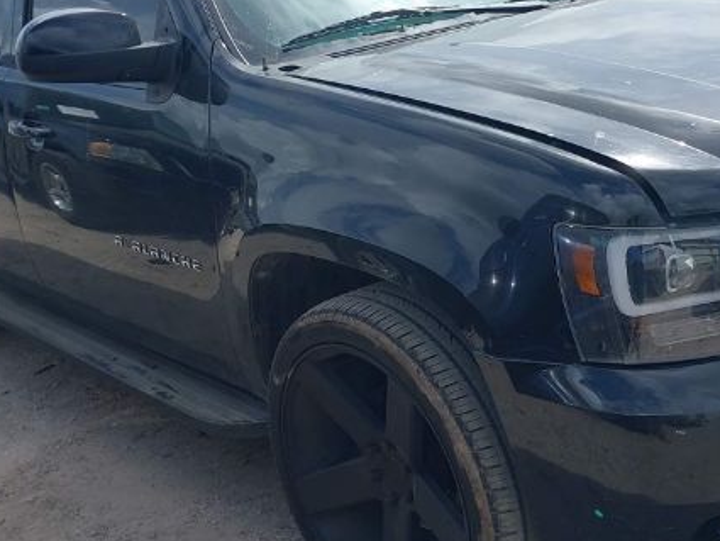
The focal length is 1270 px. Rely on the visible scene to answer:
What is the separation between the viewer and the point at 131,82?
355 centimetres

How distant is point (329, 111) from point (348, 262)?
37 centimetres

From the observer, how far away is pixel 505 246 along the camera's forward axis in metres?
2.50

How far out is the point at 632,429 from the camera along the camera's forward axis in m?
2.34

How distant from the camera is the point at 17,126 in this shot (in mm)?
4120

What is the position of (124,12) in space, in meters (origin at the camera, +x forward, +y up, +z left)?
(3.72, 0.75, 0.68)

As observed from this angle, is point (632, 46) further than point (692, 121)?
Yes

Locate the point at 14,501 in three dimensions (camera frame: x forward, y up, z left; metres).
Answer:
(4.18, -0.73, 1.10)

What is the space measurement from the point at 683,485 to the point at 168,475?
220cm

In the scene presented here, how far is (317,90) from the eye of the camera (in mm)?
3038

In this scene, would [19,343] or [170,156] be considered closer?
[170,156]

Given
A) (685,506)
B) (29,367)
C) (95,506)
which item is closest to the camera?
(685,506)

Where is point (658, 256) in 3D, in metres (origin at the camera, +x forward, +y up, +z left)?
(2.37, 0.03, -0.56)

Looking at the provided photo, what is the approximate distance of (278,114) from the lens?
309 cm

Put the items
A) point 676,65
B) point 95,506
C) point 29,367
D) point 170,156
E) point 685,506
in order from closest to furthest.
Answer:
point 685,506
point 676,65
point 170,156
point 95,506
point 29,367

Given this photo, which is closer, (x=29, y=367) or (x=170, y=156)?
(x=170, y=156)

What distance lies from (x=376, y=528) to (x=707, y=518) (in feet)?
3.42

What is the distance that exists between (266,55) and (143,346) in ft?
3.71

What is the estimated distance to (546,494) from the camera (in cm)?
252

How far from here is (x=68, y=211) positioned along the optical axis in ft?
13.0

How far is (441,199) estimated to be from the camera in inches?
104

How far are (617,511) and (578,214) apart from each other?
22.7 inches

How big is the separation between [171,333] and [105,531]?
0.64m
